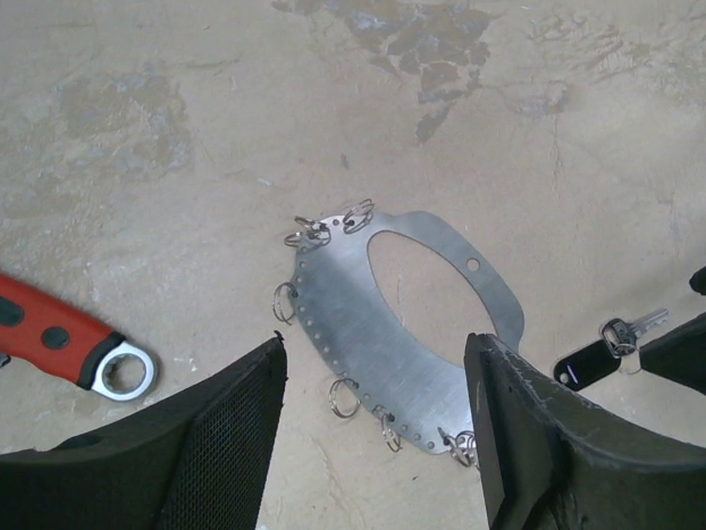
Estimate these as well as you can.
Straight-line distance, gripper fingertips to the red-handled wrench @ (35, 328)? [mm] About 229 mm.
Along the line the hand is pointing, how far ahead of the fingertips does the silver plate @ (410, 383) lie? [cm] About 6.4 cm.
